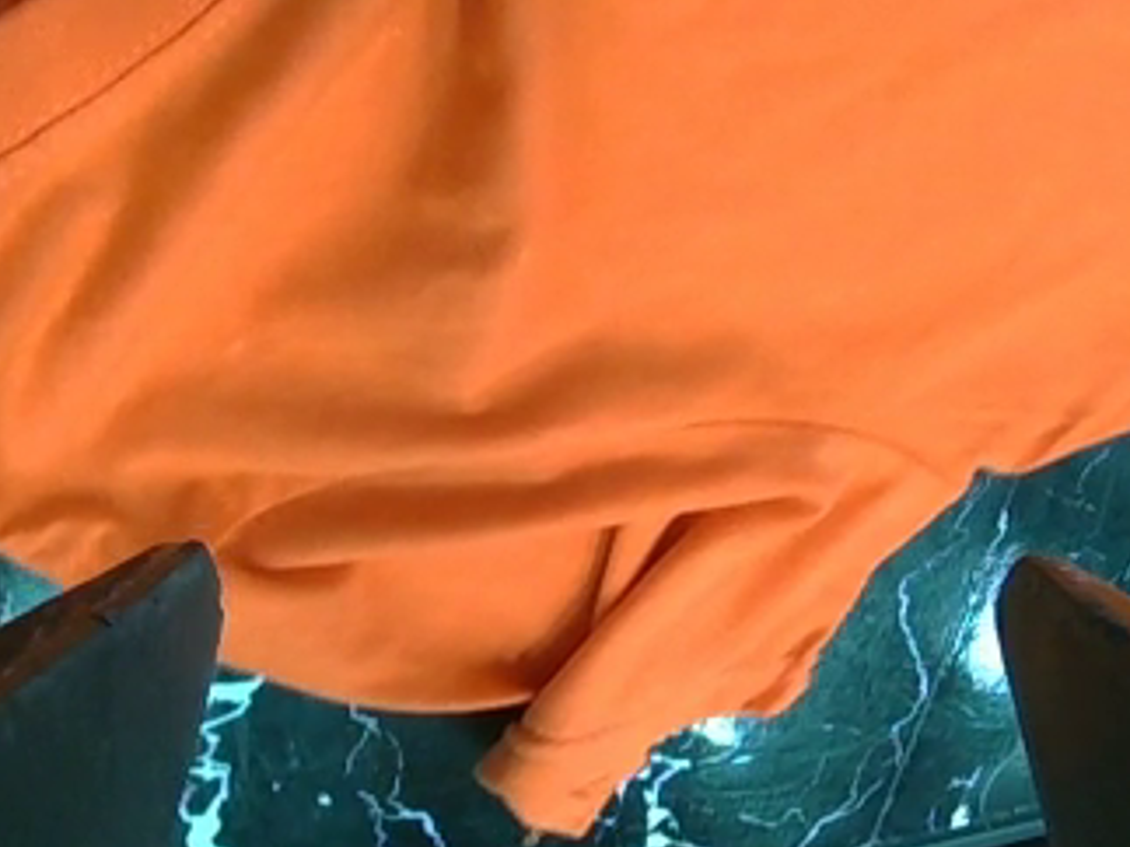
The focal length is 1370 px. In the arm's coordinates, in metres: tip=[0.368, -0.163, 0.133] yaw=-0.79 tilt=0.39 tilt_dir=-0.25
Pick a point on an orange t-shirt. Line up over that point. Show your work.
Orange t-shirt: at (519, 82)
Spot straight below the gripper: (398, 118)
Error right in the image ≈ 0.022 m
Error up in the image ≈ 0.004 m
Image right, in the arm's axes = (cos(yaw), sin(yaw)) = (cos(-0.79), sin(-0.79)) = (0.704, -0.710)
Image up, in the arm's axes = (-sin(yaw), cos(yaw)) = (0.710, 0.704)
Move = error right · image right + error up · image up = 0.022 · (0.704, -0.710) + 0.004 · (0.710, 0.704) = (0.018, -0.013) m
Goal = tip + move = (0.368, -0.163) + (0.018, -0.013) = (0.386, -0.176) m
Distance to move = √(0.018² + (-0.013)²) = 0.022 m
Lined up before the move (within 0.02 m)? 0.022 ≥ 0.02, so no
